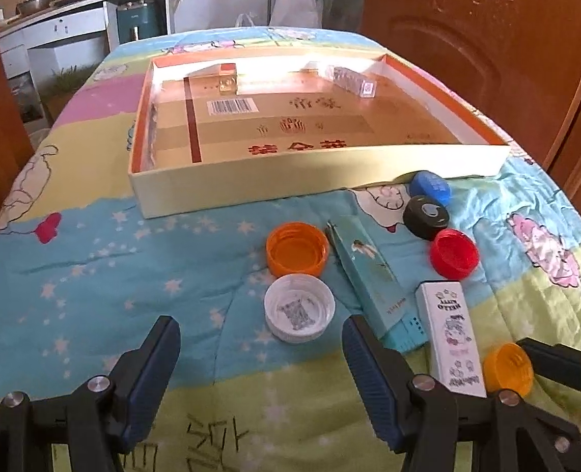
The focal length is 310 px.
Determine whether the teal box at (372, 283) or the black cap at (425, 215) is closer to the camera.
Going with the teal box.

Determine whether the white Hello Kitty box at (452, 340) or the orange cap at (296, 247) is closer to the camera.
Going with the white Hello Kitty box.

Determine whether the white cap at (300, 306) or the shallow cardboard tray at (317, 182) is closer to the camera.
Going with the white cap.

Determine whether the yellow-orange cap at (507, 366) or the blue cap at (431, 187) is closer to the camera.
Going with the yellow-orange cap.

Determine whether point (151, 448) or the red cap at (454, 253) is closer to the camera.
Going with point (151, 448).

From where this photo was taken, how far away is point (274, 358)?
Somewhere near 125 mm.

